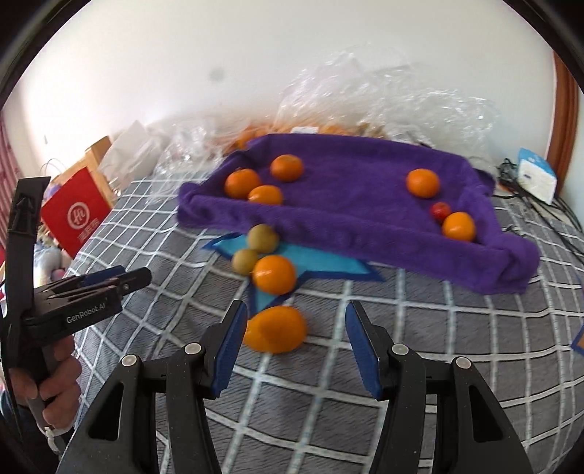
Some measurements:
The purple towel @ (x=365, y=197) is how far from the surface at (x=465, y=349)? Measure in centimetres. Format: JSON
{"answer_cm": 18.9}
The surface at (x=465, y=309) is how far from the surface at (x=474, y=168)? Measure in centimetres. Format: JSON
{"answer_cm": 21.4}
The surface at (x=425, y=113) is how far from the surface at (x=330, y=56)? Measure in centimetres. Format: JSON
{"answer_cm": 22.0}
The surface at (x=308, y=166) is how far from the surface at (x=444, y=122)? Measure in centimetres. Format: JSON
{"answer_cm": 27.7}
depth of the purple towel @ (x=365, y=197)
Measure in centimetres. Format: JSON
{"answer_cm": 24.4}
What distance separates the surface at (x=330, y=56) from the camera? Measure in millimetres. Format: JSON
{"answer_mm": 328}
